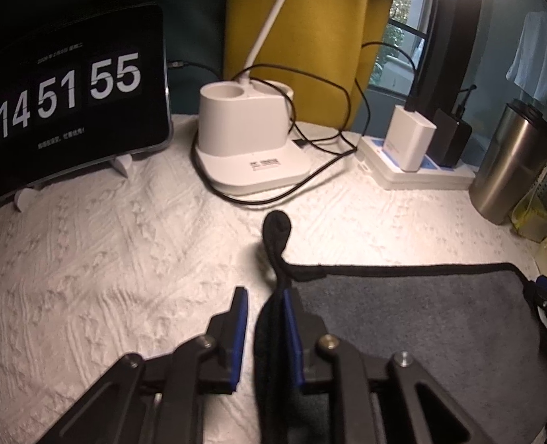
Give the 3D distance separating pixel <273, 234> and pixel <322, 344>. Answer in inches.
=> Around 3.3 inches, point to point.
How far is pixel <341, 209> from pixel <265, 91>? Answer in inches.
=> Somewhere around 5.1 inches.
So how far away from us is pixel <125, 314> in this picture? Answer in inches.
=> That's 4.7 inches.
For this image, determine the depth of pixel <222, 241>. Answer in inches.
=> 6.6 inches, roughly.
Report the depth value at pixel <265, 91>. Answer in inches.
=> Around 8.1 inches.
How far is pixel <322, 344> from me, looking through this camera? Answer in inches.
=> About 2.9 inches from the camera.
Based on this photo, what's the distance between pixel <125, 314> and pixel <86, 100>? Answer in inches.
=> Around 8.5 inches, point to point.
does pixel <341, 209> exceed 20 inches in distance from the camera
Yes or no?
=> No
